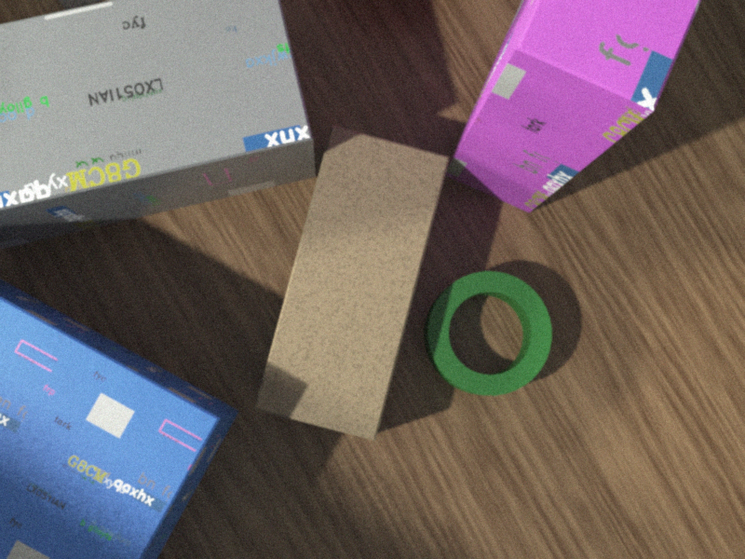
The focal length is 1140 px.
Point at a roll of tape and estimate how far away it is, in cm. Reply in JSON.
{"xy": [526, 314], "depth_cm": 43.9}
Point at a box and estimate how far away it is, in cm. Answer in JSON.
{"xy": [352, 283], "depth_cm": 41.5}
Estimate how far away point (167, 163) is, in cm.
38.2
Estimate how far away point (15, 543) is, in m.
0.365
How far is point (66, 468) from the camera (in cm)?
36.8
